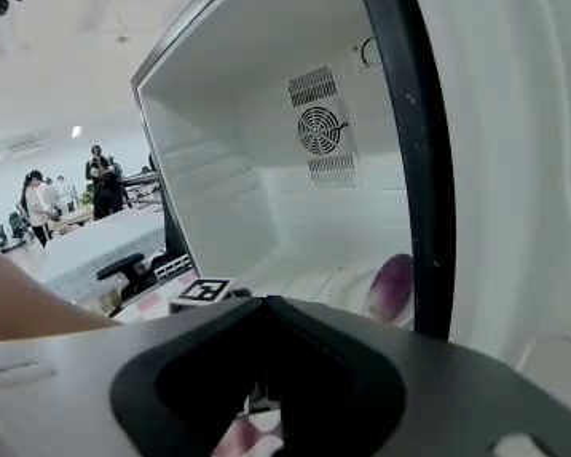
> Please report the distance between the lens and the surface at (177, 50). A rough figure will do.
I'd estimate 22 centimeters.
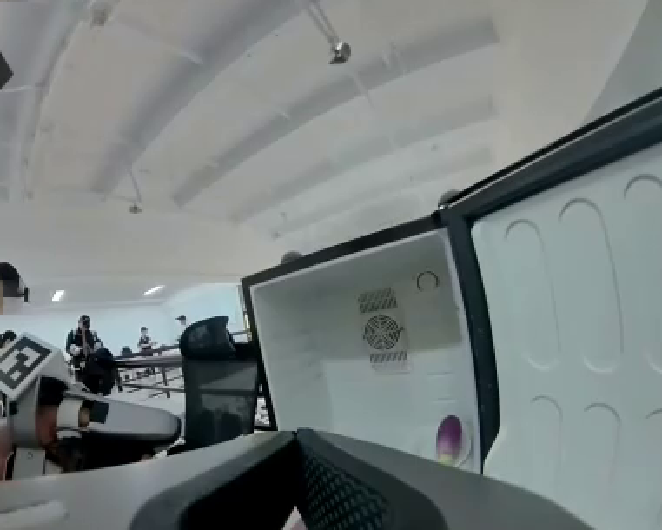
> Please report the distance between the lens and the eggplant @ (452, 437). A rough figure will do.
I'd estimate 43 centimeters.
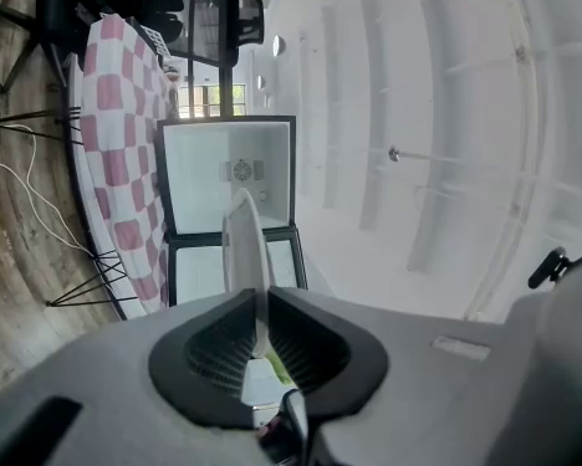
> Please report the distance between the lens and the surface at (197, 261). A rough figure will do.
I'd estimate 57 centimeters.
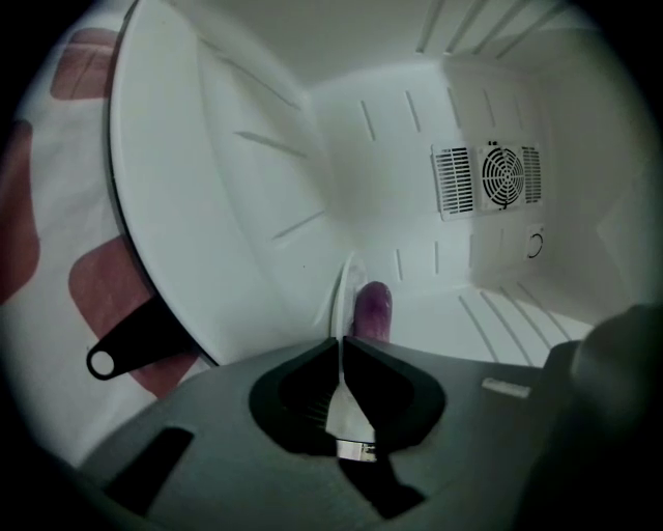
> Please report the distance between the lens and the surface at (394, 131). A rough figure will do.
I'd estimate 15 centimeters.
